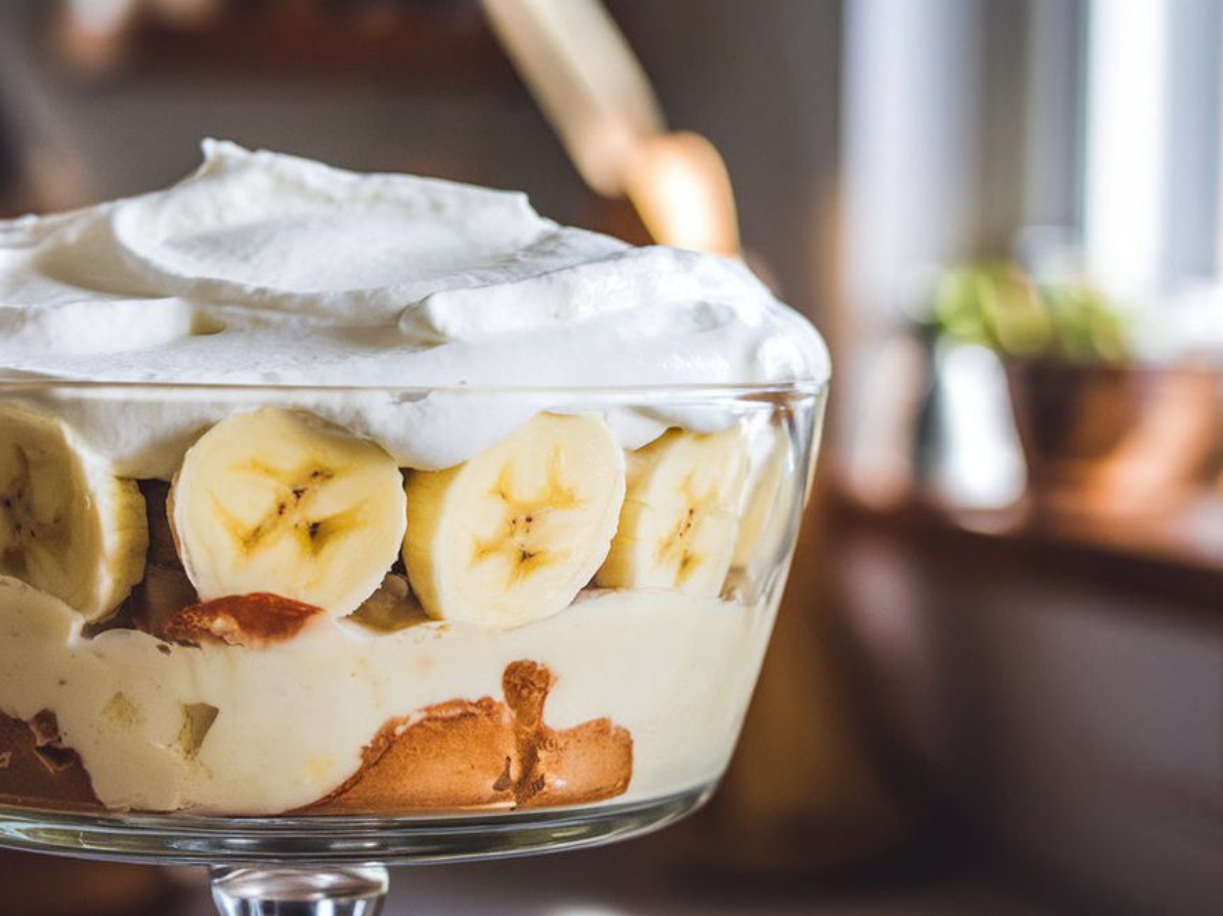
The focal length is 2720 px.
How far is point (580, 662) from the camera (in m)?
0.477
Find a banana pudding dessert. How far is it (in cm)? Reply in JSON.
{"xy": [296, 500], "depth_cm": 45.1}
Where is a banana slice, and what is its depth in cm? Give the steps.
Location: (288, 510)
Opposite edges: (171, 492), (404, 529)
Apparent size = √((404 - 171)² + (529 - 492)²) = 236 px
True size ≈ 3.9 cm
Depth = focal length · true size / apparent size = 2720 · 3.9 / 236 = 44.9 cm
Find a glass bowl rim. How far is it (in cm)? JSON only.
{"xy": [289, 390], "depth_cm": 44.2}
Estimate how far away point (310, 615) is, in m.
0.461
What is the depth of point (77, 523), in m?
0.456
